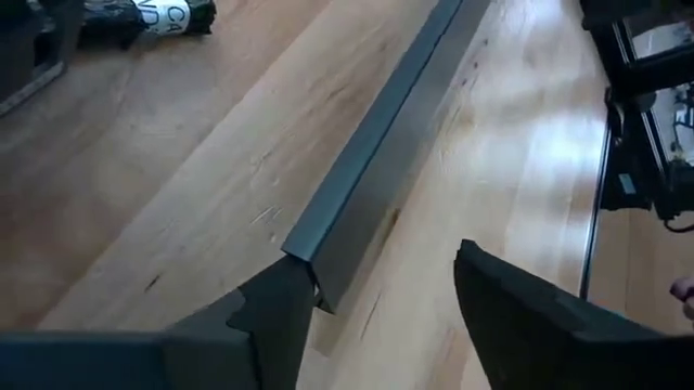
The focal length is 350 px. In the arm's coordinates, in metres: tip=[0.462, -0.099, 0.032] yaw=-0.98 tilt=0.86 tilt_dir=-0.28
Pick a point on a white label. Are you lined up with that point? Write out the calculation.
White label: pixel (169, 23)
Where the gripper would land if lowered vertically: (301, 258)
Error right in the image ≈ -0.057 m
Error up in the image ≈ 0.074 m
Image right, in the arm's axes = (cos(yaw), sin(yaw)) = (cos(-0.98), sin(-0.98)) = (0.557, -0.830)
Image up, in the arm's axes = (-sin(yaw), cos(yaw)) = (0.830, 0.557)
Move = error right × image right + error up × image up = -0.057 × (0.557, -0.830) + 0.074 × (0.830, 0.557) = (0.030, 0.089) m
Goal = tip + move = (0.462, -0.099) + (0.030, 0.089) = (0.492, -0.010) m
Distance to move = √(0.030² + 0.089²) = 0.094 m
Lined up (within 0.02 m)? 0.094 ≥ 0.02, so no
